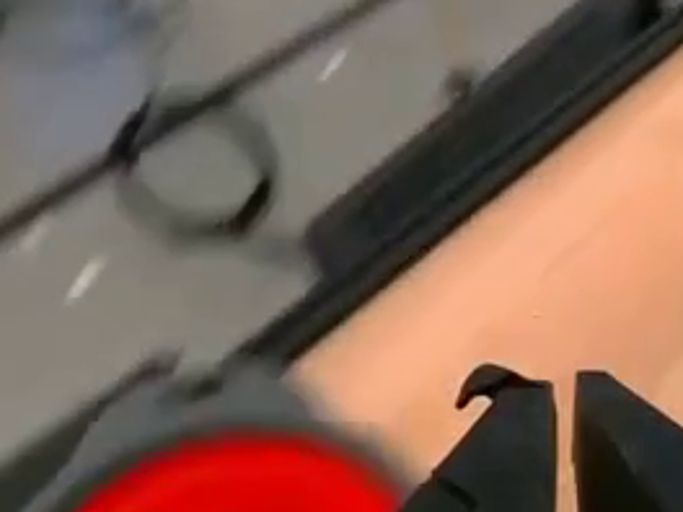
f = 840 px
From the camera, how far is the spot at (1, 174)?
about 1.99 meters

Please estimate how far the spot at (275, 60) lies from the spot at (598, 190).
about 1.69 meters

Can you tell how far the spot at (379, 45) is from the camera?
about 2.12 meters

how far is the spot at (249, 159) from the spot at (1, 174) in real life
about 0.55 meters

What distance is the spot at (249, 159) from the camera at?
about 1.93 meters

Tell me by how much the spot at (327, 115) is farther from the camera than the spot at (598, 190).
about 1.46 meters

